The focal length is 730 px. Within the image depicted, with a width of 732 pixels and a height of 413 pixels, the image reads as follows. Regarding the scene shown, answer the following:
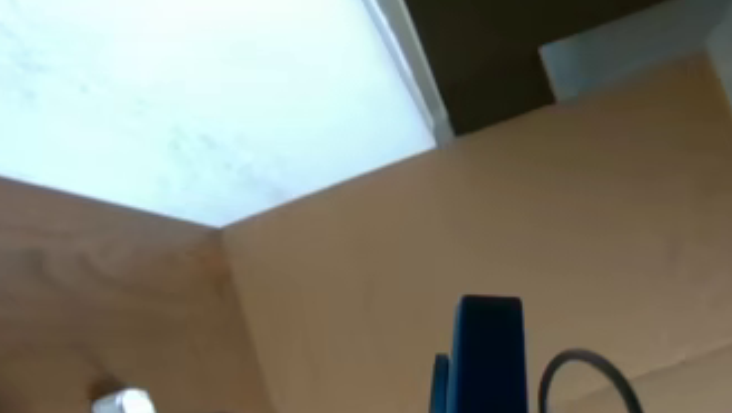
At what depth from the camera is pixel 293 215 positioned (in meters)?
1.10

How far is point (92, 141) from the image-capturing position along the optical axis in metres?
0.68

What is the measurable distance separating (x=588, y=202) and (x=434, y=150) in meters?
0.23

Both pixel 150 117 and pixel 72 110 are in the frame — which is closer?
pixel 72 110

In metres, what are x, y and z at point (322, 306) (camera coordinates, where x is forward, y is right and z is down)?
(1.075, -0.060, 0.148)

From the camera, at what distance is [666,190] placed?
96.0cm

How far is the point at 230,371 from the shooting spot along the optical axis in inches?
38.90

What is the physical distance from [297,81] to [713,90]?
609 mm

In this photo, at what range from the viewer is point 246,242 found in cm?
111.4

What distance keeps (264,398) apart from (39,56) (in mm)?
661

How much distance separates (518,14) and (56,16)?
2.342 feet

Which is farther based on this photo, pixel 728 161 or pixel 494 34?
pixel 494 34

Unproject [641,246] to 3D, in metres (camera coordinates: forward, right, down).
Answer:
(0.961, 0.382, 0.055)

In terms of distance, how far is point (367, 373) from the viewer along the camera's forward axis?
1.05 m

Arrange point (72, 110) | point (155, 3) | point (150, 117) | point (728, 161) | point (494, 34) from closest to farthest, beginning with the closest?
1. point (155, 3)
2. point (72, 110)
3. point (150, 117)
4. point (728, 161)
5. point (494, 34)

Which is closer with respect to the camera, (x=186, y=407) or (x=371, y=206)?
(x=186, y=407)

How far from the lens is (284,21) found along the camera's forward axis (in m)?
0.55

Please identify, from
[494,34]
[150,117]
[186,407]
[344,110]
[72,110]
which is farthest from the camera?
[494,34]

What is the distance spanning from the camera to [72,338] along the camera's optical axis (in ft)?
2.28

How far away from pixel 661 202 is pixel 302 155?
48.9cm

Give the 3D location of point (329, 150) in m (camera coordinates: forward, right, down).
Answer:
(0.915, -0.041, -0.067)

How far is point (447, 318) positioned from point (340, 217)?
0.704 ft

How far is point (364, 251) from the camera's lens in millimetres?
1065
